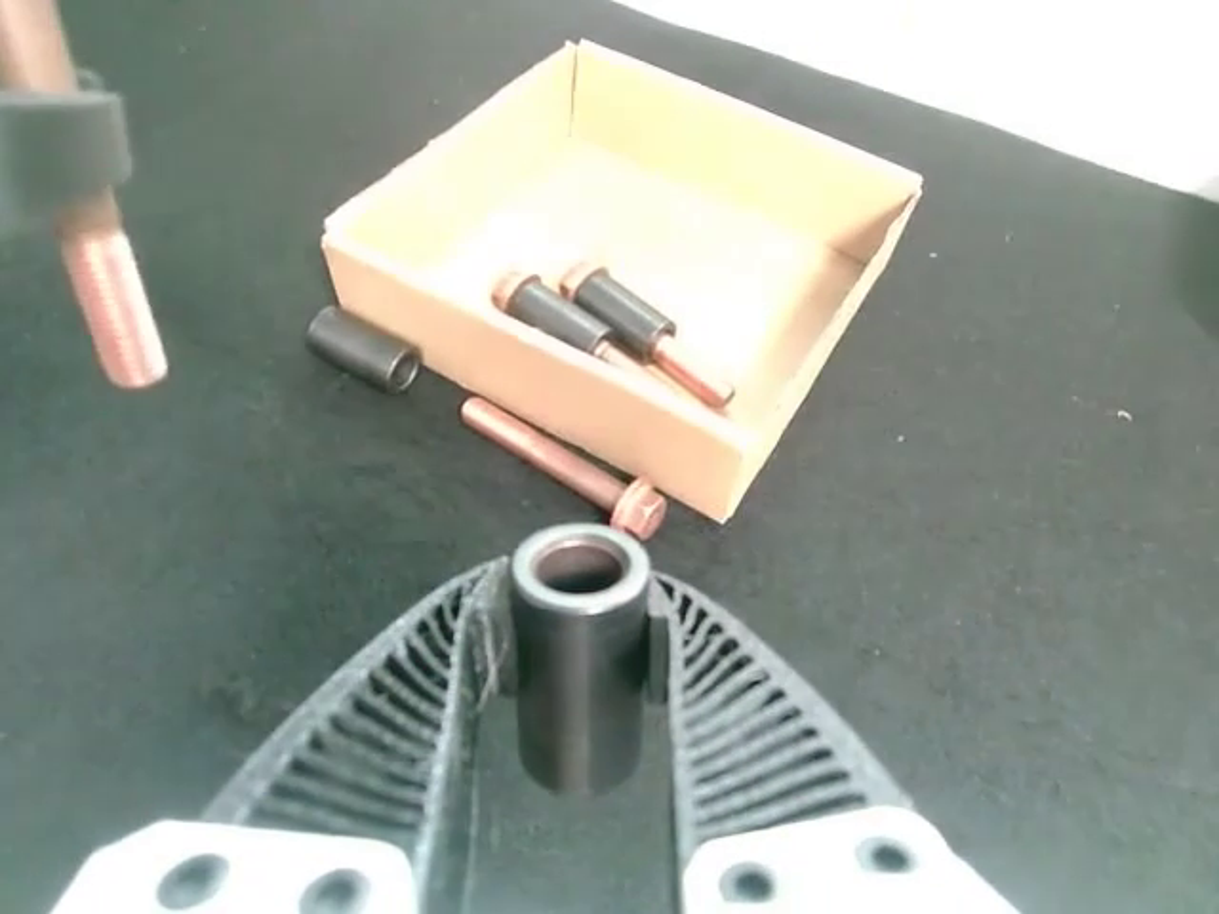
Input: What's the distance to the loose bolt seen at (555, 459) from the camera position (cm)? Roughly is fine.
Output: I'd say 27 cm.
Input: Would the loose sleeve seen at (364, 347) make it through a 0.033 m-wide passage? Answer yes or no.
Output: yes
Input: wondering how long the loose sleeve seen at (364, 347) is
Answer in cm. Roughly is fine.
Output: Around 4 cm, longest side.
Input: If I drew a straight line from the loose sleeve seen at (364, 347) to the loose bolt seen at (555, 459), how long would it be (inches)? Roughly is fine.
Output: Just about 3 in.
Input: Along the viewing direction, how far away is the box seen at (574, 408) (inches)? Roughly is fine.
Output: 11 in or so.
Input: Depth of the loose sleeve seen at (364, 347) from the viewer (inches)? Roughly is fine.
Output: The loose sleeve seen at (364, 347) sits about 11 in away.
